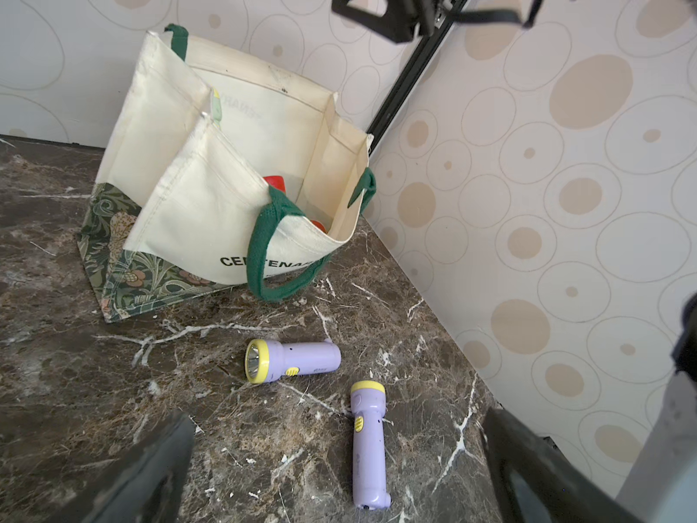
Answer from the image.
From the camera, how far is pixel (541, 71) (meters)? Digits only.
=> 0.541
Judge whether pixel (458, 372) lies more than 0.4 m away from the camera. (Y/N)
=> Y
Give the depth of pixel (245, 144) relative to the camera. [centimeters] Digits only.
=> 44.4
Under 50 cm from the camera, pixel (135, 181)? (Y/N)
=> Y
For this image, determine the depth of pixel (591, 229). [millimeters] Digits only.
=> 518
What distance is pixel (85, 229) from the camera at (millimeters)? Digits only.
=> 310
